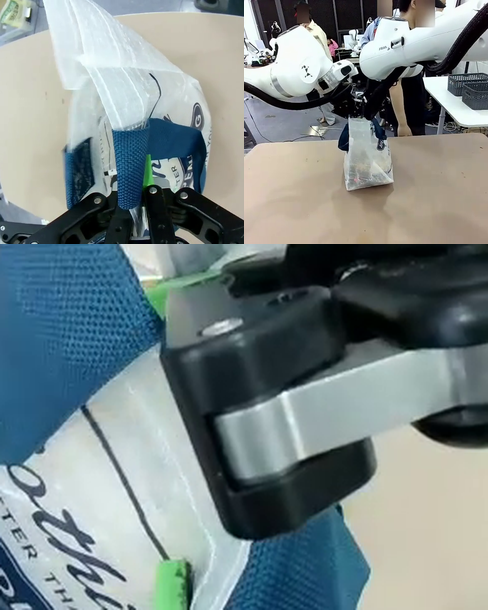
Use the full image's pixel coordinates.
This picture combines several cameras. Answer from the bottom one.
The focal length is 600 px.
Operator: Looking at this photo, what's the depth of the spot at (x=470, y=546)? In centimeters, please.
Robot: Roughly 48.4 centimeters from the viewpoint.
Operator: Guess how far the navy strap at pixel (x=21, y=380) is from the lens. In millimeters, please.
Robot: The navy strap at pixel (x=21, y=380) sits about 127 millimeters away.
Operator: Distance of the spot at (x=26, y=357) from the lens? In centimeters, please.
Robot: It's roughly 12.3 centimeters from the lens.
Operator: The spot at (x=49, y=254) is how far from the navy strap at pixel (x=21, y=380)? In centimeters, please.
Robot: The distance is about 2.9 centimeters.
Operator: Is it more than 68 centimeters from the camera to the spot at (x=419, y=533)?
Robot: No
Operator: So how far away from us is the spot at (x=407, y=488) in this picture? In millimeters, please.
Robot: It's roughly 467 millimeters from the lens.
